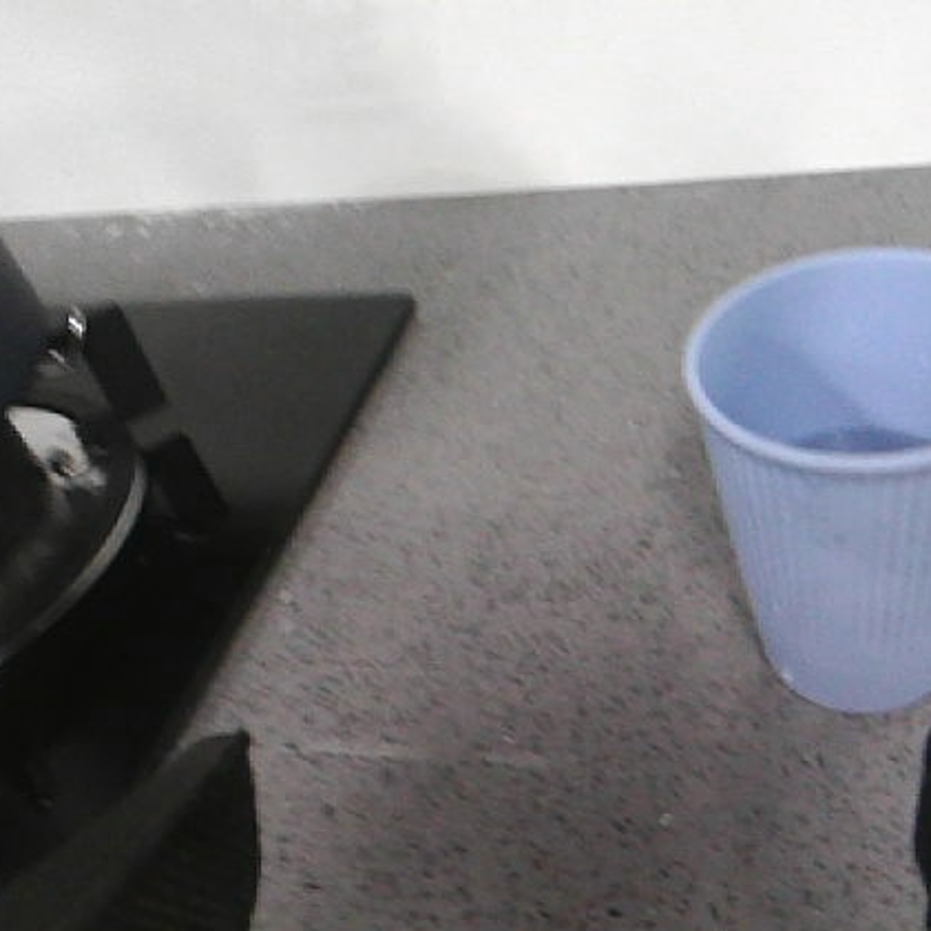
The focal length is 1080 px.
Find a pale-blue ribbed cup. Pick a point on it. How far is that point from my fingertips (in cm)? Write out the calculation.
Where the fingertips would meet: pixel (600, 802), depth ≈ 11.7 cm
Pale-blue ribbed cup: pixel (874, 385), depth ≈ 28.8 cm
Ahead = object depth - fingertip depth = 28.8 - 11.7 = 17.1 cm
Right of the fingertips ≈ 7.4 cm
Down from the fingertips ≈ -6.4 cm
Distance = √(ahead² + right² + down²) = √(17.1² + 7.4² + (-6.4)²) = 19.7 cm
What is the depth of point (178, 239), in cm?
56.6
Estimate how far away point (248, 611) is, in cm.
36.2
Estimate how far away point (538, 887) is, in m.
0.277
